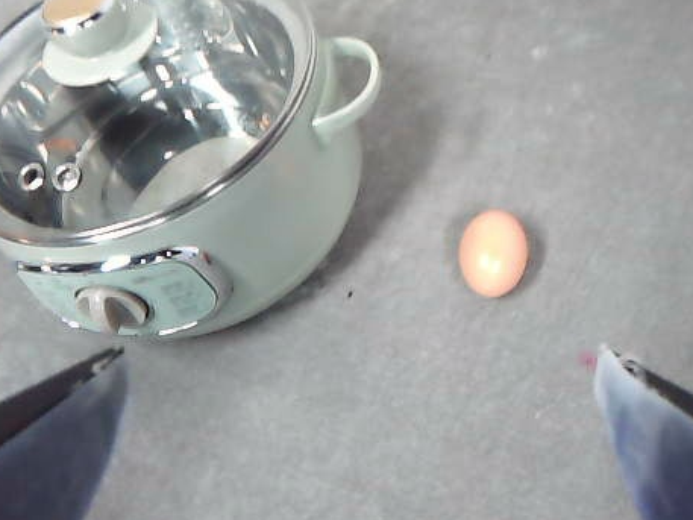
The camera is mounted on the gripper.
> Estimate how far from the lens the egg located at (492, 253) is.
It's 41.2 centimetres away.
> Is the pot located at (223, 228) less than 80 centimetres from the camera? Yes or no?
yes
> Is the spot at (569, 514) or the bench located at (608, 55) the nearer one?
The spot at (569, 514) sits closer.
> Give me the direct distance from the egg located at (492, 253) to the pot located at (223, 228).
About 16.0 centimetres apart.
